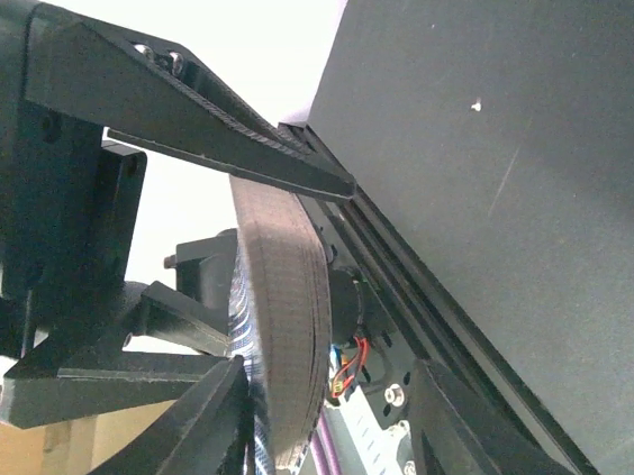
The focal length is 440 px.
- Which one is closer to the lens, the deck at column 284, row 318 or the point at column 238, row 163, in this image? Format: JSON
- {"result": "deck at column 284, row 318"}
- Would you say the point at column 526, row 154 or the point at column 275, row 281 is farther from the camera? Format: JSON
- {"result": "point at column 526, row 154"}
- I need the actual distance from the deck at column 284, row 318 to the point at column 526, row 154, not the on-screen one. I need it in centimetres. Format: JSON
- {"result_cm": 21.7}
